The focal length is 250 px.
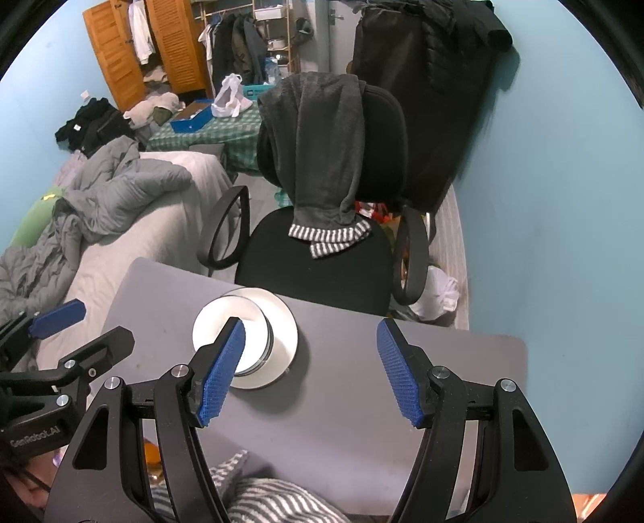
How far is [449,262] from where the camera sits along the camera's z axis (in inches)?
34.53

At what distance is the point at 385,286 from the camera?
2.159 ft

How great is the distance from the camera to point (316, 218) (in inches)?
29.51

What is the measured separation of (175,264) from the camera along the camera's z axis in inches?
36.18

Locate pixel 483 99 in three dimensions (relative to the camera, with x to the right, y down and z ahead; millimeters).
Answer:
(585, -554, 565)

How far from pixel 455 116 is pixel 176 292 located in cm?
97.5

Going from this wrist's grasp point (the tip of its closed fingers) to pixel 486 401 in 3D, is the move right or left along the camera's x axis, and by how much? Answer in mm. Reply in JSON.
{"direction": "right", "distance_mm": 64}

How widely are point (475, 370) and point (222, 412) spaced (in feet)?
1.440

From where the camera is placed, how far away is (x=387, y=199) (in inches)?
27.69

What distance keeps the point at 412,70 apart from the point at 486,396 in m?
0.842

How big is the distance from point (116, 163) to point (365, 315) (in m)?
1.438

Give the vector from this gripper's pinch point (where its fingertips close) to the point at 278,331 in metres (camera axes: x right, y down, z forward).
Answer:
(-0.053, 0.070, 0.244)

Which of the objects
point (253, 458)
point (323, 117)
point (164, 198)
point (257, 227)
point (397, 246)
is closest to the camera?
point (253, 458)

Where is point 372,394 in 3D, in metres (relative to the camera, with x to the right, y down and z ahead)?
(0.095, 0.208, 0.345)

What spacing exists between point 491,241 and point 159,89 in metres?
2.644

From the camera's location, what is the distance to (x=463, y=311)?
69.5 cm

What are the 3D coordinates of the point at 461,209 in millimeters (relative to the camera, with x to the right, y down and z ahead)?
(568, -199, 814)

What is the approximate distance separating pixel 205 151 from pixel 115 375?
51.11 inches

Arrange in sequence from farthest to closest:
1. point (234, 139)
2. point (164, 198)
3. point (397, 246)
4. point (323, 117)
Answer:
point (234, 139)
point (164, 198)
point (397, 246)
point (323, 117)

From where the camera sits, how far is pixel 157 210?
2.826ft

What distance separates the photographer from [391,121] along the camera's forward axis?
1.695ft

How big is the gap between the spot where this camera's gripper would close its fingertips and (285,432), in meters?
0.299

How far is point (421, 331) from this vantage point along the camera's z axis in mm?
387

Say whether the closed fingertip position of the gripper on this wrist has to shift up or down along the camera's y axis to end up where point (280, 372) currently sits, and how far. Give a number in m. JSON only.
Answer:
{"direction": "down", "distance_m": 0.117}

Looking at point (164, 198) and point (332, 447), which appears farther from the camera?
point (164, 198)

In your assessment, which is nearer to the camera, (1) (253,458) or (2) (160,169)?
(1) (253,458)
